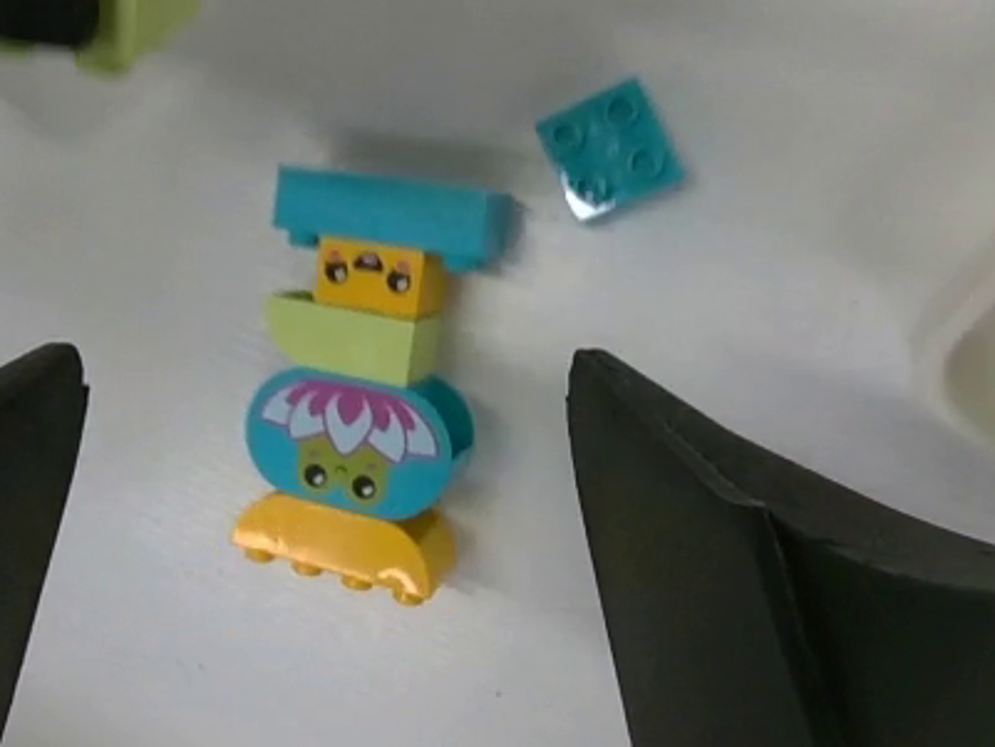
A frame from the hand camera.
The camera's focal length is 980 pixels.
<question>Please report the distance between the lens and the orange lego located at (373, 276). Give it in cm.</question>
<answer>27.8</answer>
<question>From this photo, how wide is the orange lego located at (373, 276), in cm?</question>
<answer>1.9</answer>
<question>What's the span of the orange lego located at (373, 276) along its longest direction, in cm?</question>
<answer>3.7</answer>
